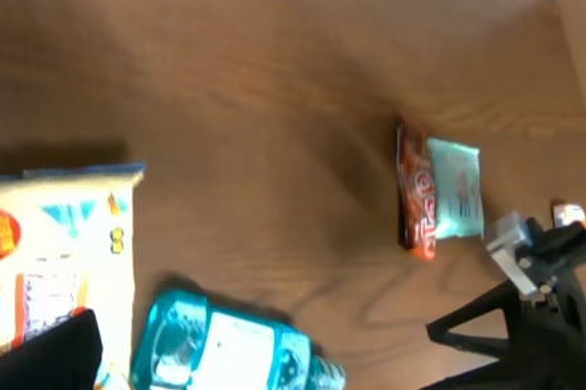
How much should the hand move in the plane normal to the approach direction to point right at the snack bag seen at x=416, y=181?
13.0 cm to the right, 15.4 cm down
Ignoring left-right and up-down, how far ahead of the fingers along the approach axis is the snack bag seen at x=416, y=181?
38.8 cm
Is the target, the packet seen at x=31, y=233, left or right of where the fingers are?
Left
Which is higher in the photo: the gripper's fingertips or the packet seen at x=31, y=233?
The packet seen at x=31, y=233
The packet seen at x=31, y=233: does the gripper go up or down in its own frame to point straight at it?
Down
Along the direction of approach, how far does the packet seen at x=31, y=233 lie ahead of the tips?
14.5 cm
